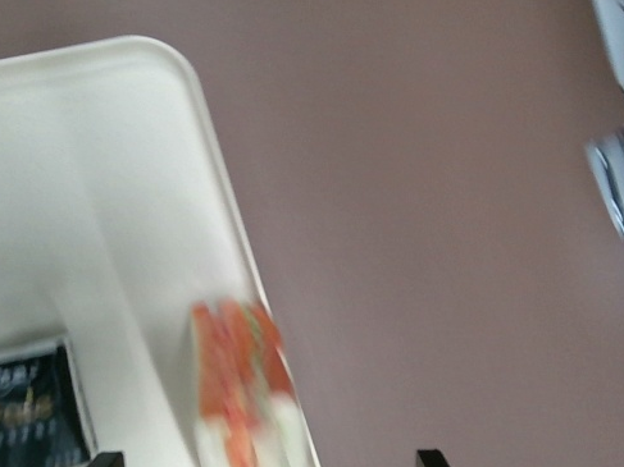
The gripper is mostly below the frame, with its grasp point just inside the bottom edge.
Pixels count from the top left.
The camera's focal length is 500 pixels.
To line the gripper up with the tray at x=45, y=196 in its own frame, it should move 15.1 centimetres left and 8.9 centimetres up.
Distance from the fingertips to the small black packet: 18.2 centimetres.
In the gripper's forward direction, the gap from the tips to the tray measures 15.6 centimetres.
